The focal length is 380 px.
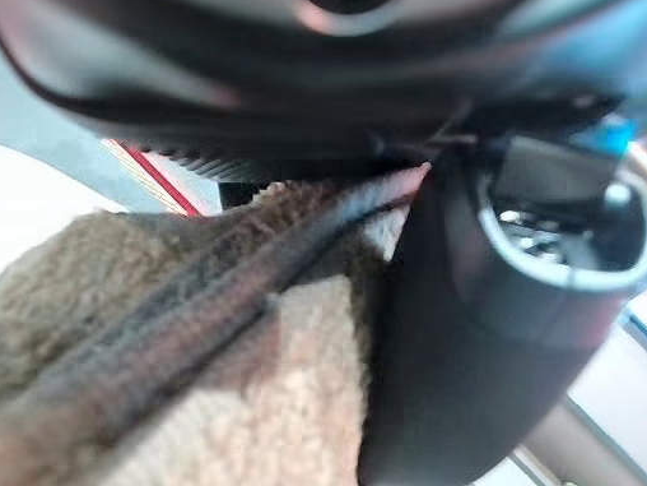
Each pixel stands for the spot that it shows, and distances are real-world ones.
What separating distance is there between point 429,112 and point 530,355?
0.035m

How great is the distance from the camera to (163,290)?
55mm

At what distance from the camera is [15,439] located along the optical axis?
0.135 feet

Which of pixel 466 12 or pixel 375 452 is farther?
pixel 375 452

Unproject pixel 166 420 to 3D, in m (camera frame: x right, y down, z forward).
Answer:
(-0.019, 0.022, 0.047)

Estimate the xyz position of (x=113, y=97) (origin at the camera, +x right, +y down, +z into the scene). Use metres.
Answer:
(-0.028, -0.019, 0.055)

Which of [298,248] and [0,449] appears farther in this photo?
[298,248]

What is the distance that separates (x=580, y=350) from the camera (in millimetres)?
48

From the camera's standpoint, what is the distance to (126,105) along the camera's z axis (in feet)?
0.184

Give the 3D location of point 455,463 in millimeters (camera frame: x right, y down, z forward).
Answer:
(22, 37, 60)

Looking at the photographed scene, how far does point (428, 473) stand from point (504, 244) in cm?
4.2

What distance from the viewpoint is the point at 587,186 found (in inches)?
1.97

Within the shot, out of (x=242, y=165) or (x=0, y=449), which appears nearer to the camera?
(x=0, y=449)

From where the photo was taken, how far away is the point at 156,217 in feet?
0.209

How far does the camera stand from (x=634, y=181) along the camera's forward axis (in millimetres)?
49

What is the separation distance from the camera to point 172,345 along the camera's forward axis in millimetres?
51

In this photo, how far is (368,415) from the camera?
0.210 feet

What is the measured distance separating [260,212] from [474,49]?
3.8 cm

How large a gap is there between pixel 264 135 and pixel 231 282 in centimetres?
2.2
